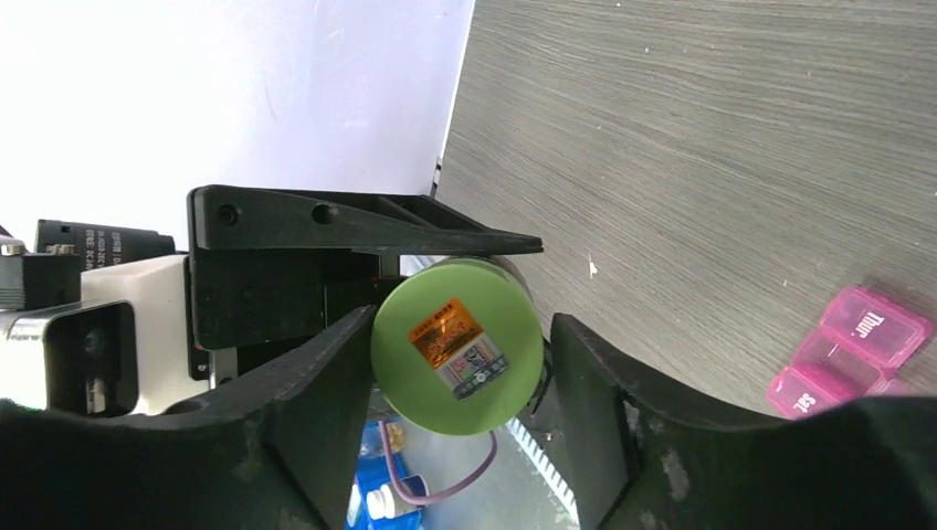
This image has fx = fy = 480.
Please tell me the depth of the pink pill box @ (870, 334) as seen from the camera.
Approximately 0.247m.
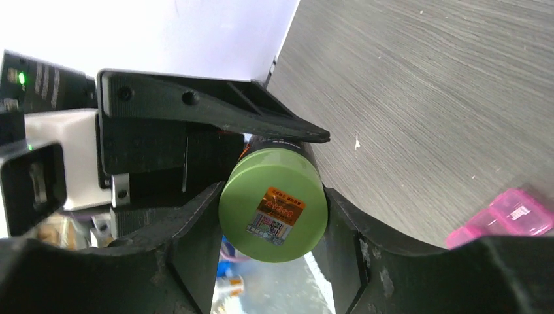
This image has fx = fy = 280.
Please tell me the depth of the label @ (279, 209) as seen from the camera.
Approximately 0.124m.
